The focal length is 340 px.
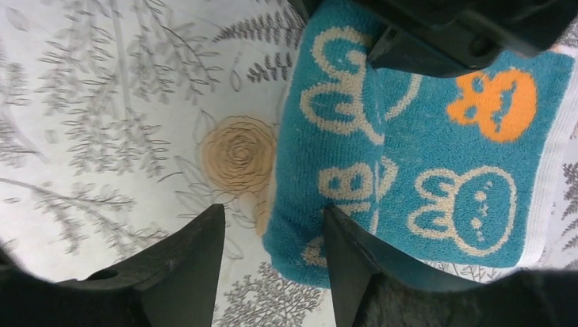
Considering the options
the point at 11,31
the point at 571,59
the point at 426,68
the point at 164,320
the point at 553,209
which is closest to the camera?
the point at 164,320

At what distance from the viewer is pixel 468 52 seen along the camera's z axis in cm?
8.2

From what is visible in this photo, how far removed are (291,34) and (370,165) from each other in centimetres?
7.3

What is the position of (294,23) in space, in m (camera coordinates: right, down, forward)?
(0.002, -0.066, 0.164)

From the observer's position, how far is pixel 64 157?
0.15 meters

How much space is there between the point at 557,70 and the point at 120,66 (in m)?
0.22

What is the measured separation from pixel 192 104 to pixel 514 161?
17.6cm

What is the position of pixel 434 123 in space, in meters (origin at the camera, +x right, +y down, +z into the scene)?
(0.074, -0.020, 0.179)

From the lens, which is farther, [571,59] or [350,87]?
[571,59]

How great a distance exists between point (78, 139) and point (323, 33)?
0.374ft

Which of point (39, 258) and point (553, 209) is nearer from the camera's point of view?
point (39, 258)

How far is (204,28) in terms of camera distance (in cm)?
15.4

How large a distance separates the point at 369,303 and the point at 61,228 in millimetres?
145

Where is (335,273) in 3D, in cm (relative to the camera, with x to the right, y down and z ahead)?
(1.6, 3.8, 11.7)

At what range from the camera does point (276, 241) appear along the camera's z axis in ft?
0.49

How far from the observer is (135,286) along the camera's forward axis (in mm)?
62

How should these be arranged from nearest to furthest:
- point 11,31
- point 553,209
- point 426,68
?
point 426,68
point 11,31
point 553,209

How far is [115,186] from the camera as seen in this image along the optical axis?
0.512 ft

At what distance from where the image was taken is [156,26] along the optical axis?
14.8cm

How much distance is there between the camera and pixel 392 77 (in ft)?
0.55

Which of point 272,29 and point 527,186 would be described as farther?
point 527,186

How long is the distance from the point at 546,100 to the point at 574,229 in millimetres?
117

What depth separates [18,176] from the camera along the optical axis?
144mm
